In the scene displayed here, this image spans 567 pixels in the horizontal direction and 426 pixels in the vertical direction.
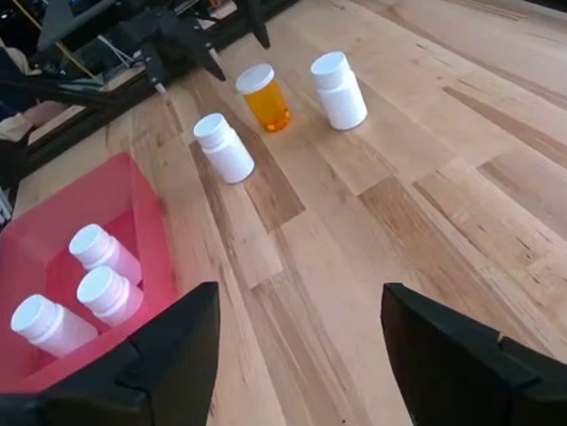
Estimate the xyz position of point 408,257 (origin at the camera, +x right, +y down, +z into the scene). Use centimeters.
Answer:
(9.5, 3.4, 33.6)

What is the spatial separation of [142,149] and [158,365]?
24.17 inches

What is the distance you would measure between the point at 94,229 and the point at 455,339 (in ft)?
1.294

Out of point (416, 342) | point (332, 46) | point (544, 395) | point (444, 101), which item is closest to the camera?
point (544, 395)

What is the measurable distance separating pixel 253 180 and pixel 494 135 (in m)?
0.236

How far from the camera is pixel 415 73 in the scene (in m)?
0.481

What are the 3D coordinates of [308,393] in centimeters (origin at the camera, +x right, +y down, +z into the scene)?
(1.7, 12.4, 29.7)

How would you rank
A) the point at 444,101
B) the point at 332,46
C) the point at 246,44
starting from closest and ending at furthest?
the point at 444,101
the point at 332,46
the point at 246,44

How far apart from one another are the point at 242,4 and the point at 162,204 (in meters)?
0.240

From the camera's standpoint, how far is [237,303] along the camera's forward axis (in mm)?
374

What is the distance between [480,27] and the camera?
1.588ft

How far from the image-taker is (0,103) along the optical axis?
2.384 feet

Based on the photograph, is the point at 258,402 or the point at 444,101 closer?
the point at 258,402

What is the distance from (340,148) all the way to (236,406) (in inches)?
10.47

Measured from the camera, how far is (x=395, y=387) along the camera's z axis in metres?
0.278

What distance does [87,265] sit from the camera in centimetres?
41.2

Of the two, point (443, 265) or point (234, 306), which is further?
point (234, 306)

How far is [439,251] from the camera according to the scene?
32.9 centimetres

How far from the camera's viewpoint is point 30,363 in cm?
42.4

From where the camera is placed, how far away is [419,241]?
341 millimetres

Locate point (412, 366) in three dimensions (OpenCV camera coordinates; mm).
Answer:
(26, 31, 89)

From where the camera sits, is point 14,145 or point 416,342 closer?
point 416,342

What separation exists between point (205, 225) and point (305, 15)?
0.418 metres
